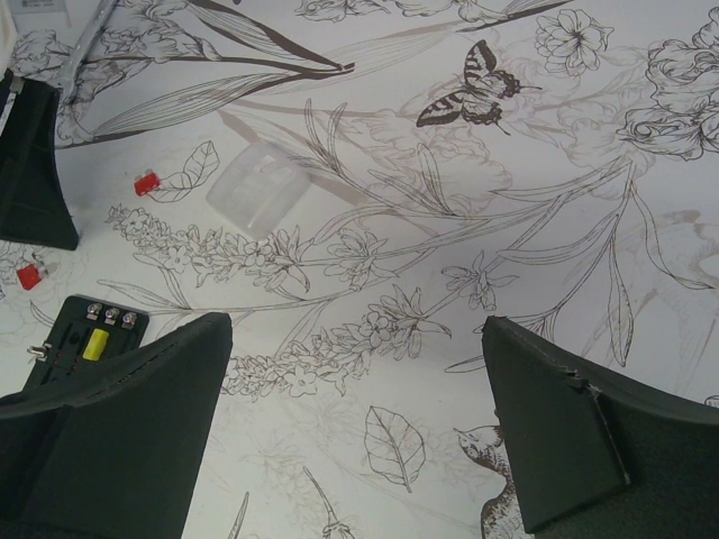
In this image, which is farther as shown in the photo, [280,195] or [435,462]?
[280,195]

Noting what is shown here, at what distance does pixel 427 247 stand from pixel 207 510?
0.687 ft

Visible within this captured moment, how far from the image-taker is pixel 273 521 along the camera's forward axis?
0.823 ft

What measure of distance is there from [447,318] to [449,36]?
229mm

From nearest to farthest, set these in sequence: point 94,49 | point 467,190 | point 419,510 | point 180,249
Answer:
point 419,510 → point 467,190 → point 180,249 → point 94,49

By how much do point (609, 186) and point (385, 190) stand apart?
146 millimetres

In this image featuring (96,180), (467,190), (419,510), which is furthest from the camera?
(96,180)

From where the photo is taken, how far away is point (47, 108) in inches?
10.75

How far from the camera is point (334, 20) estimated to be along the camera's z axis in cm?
37.4

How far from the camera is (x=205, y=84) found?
37.5 cm

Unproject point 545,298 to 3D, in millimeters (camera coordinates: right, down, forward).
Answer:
(111, 16, 268)

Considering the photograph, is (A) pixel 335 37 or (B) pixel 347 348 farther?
(A) pixel 335 37

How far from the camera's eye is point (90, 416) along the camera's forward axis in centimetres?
7.2

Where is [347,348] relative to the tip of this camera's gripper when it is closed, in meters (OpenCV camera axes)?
(-0.004, 0.030, 0.129)

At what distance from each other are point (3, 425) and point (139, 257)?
0.976 feet

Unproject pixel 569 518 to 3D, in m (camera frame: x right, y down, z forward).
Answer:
(0.042, 0.050, 0.089)

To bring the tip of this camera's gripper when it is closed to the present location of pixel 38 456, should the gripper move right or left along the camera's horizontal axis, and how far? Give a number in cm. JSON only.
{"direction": "left", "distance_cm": 3.9}

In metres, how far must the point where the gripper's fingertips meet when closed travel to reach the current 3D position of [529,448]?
0.07

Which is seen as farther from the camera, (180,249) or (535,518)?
(180,249)

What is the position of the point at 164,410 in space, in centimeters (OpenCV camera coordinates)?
(-4.5, 3.1, 9.9)

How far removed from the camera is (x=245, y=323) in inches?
11.59

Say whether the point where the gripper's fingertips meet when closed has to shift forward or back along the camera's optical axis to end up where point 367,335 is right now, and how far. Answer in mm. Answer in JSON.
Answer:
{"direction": "forward", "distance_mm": 129}

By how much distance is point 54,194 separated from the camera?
0.30 metres

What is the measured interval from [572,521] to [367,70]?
0.34 m

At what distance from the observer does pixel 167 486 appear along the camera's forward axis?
3.99 inches

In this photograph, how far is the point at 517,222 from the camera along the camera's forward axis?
0.29 metres

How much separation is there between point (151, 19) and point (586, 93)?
1.289 ft
